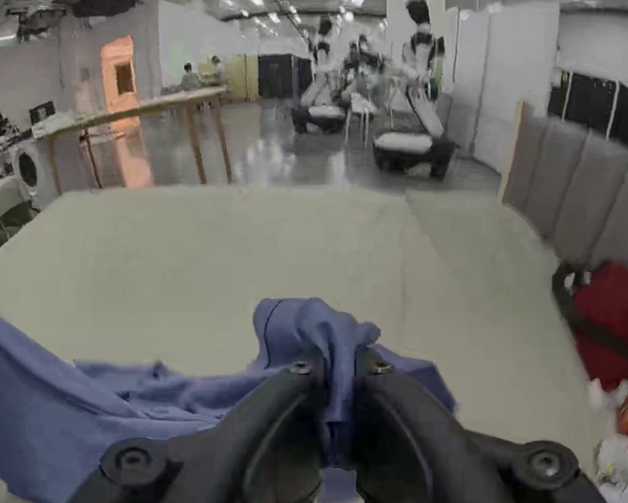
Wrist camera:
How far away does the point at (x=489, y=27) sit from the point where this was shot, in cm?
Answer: approx. 185.9 centimetres
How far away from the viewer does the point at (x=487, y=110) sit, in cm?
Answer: approx. 231.1 centimetres
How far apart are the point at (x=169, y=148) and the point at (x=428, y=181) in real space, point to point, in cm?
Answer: approx. 356.2 centimetres
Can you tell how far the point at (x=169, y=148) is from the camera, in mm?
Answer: approx. 3596 millimetres
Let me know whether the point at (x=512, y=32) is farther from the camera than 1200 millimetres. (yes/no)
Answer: yes
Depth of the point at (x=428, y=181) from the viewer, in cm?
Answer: approx. 217.7 centimetres
